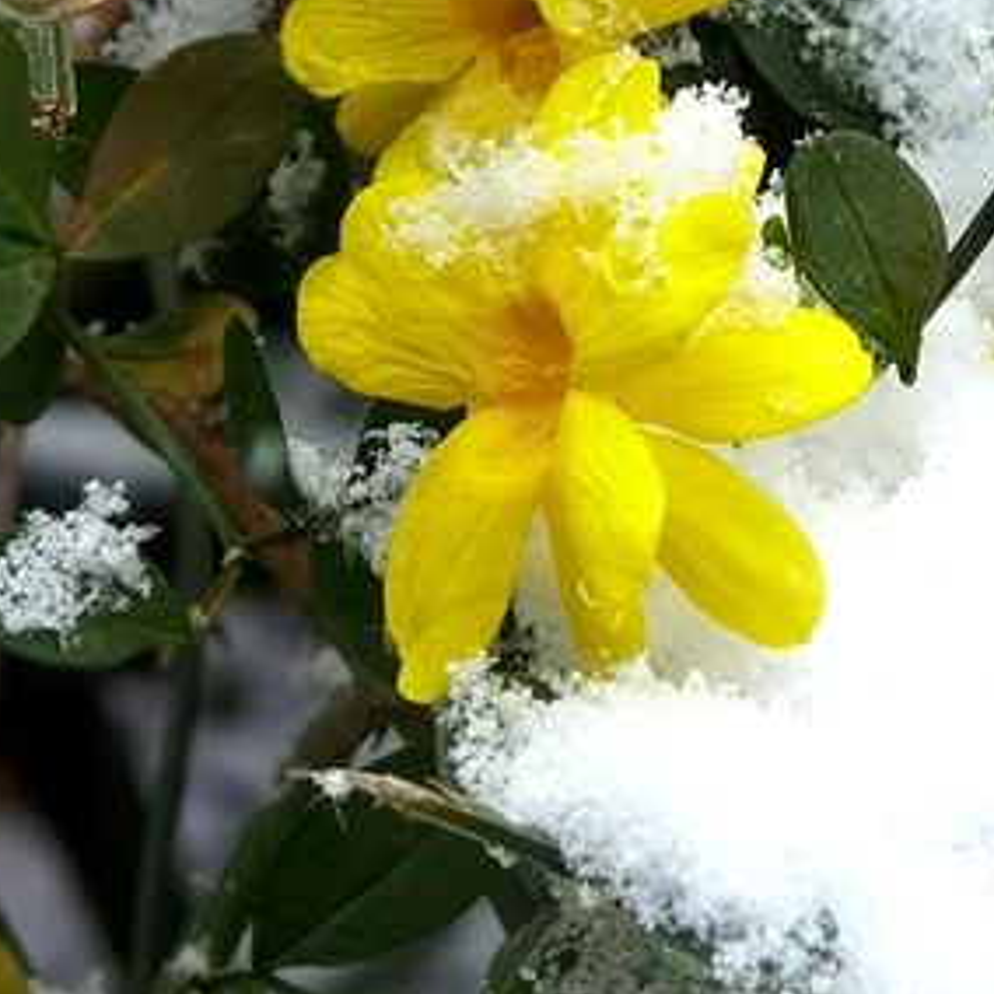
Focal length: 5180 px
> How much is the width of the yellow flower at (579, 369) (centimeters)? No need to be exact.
I'd say 4 cm.
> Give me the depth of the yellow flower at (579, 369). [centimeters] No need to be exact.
35 cm or so.
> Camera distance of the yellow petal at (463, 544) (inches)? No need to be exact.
The yellow petal at (463, 544) sits about 14 in away.
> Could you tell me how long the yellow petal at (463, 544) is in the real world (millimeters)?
around 21 mm
